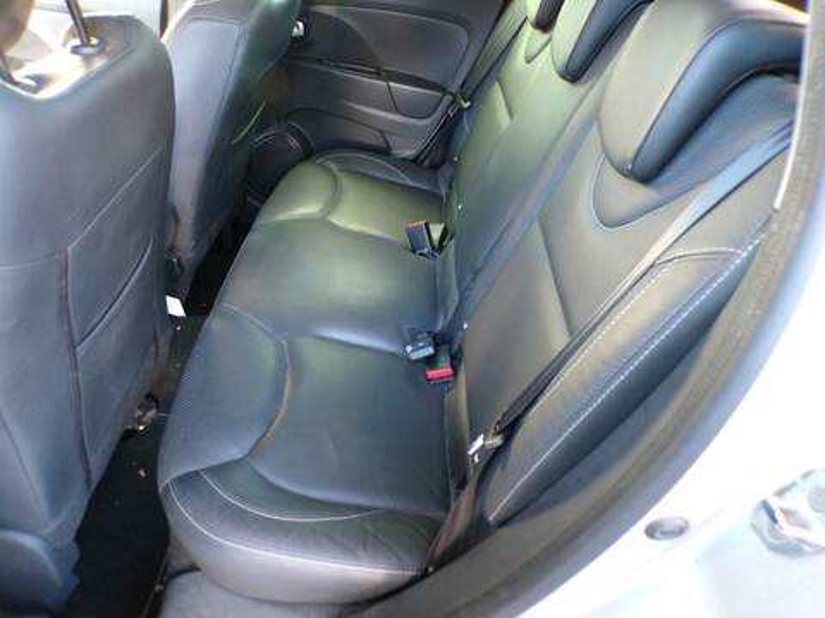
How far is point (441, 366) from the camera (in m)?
1.14
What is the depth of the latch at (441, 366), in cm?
115.0
